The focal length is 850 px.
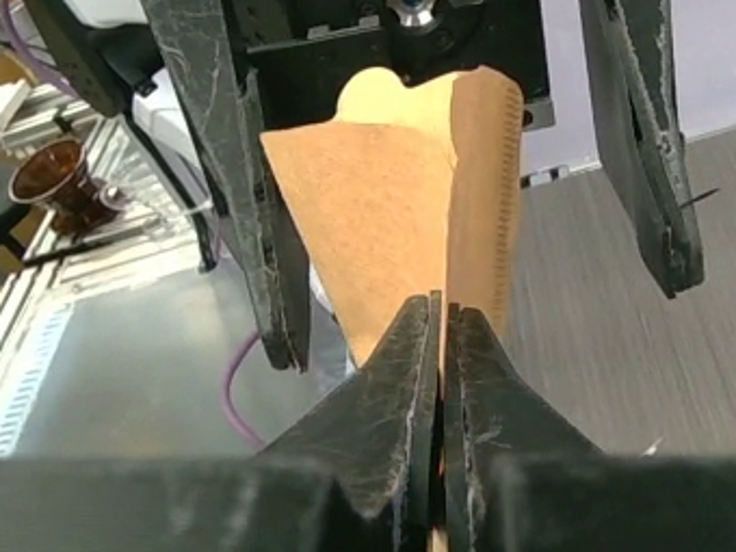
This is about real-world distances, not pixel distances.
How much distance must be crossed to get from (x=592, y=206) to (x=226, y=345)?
1.197 ft

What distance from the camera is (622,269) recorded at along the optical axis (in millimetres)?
689

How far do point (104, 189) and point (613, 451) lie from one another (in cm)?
66.6

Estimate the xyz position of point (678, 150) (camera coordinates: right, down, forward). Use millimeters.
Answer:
(71, -29, 188)

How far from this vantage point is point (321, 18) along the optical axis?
237 mm

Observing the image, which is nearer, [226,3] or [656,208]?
[656,208]

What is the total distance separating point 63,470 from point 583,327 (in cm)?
65.5

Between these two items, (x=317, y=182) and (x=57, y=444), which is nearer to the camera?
(x=317, y=182)

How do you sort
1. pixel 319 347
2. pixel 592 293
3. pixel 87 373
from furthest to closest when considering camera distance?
1. pixel 87 373
2. pixel 319 347
3. pixel 592 293

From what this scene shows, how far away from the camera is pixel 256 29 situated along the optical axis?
0.233m

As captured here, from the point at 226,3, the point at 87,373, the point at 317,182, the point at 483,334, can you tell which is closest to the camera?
the point at 483,334

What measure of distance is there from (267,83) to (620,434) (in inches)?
17.39

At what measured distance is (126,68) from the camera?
1.822 feet

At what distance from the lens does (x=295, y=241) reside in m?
0.205

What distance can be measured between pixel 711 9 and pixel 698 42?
3.5cm

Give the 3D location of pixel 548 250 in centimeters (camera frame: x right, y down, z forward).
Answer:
(16.0, -2.3, 74.1)

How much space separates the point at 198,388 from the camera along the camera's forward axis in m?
0.792

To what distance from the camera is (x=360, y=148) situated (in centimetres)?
15.5

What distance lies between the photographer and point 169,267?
0.953 meters

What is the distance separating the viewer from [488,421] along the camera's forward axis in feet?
0.299

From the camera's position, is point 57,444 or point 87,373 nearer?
point 57,444

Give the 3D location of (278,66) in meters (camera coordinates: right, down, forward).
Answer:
(-0.024, -0.057, 0.231)

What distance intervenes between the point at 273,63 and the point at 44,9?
35.8 cm
